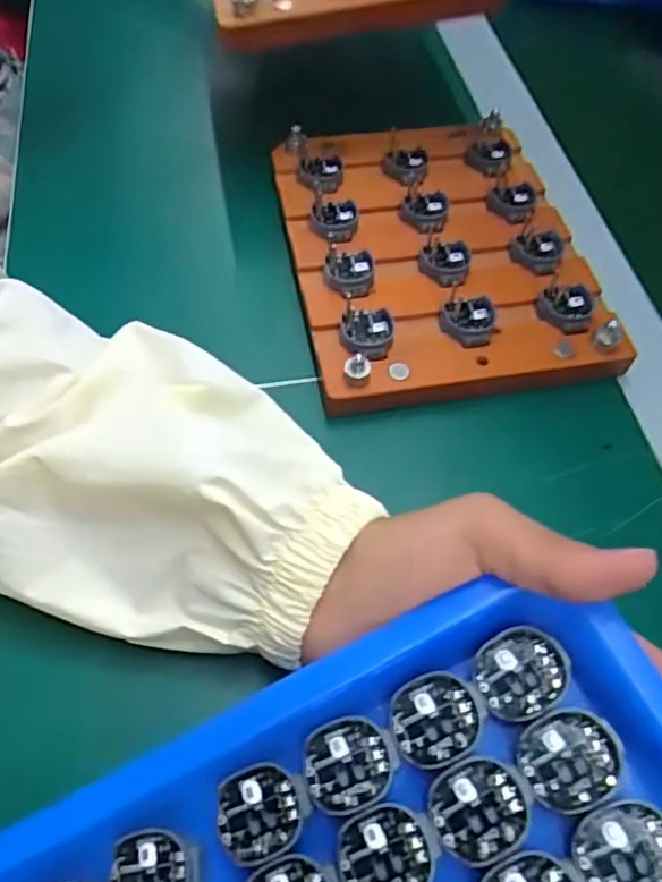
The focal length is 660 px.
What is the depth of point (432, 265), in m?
0.338
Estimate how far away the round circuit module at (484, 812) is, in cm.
18.9
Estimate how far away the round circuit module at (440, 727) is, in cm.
20.3
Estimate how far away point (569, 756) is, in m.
0.187
